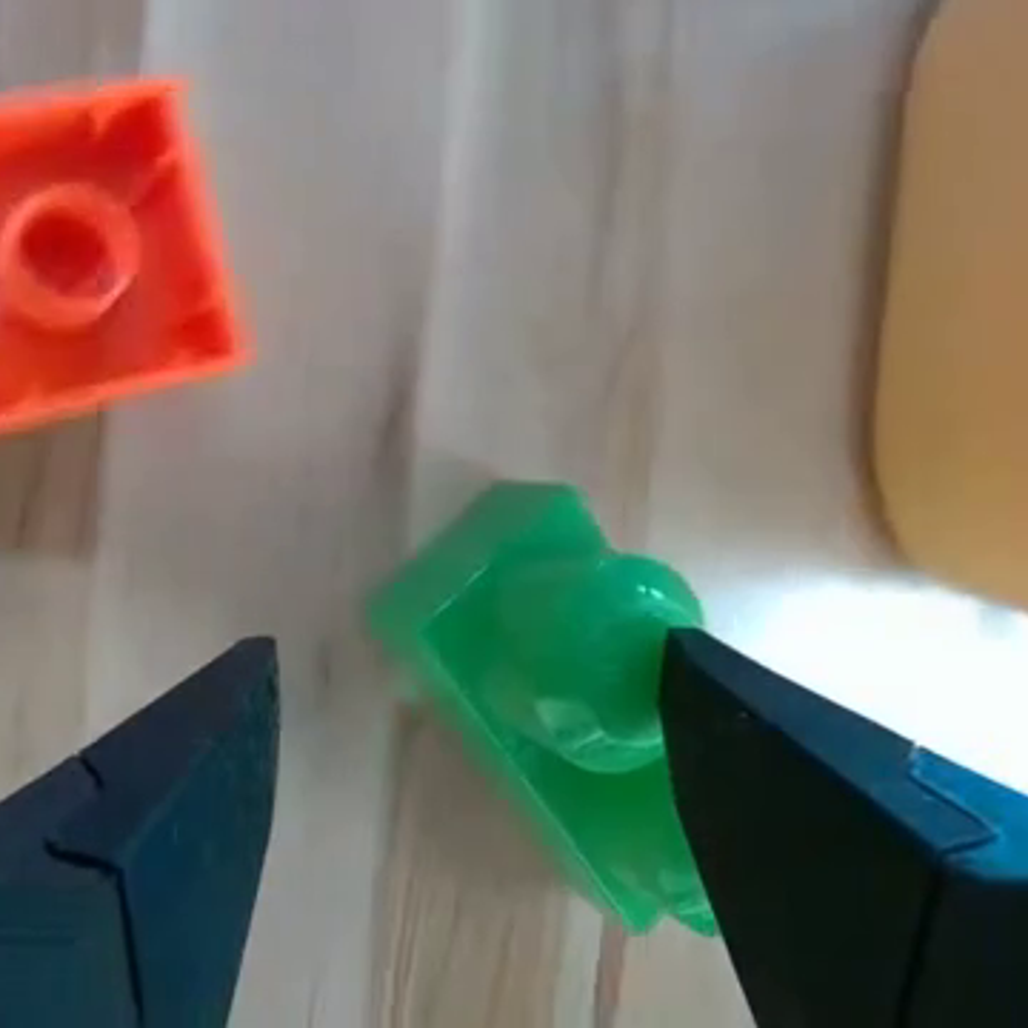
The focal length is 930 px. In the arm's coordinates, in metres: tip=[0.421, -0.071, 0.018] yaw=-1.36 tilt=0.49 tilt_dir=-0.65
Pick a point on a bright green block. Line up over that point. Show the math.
Bright green block: at (526, 615)
Going straight down, the gripper lands at: (436, 658)
Gap right in the image ≈ 0.009 m
Gap up in the image ≈ 0.006 m
Image right, in the arm's axes = (cos(yaw), sin(yaw)) = (cos(-1.36), sin(-1.36)) = (0.209, -0.978)
Image up, in the arm's axes = (-sin(yaw), cos(yaw)) = (0.978, 0.209)
Move = gap right × image right + gap up × image up = 0.009 × (0.209, -0.978) + 0.006 × (0.978, 0.209) = (0.008, -0.008) m
New position = tip + move = (0.421, -0.071) + (0.008, -0.008) = (0.429, -0.079) m
Length of the move = √(0.008² + (-0.008)²) = 0.011 m
Lined up before moving (within 0.02 m)? 0.011 < 0.02, so yes
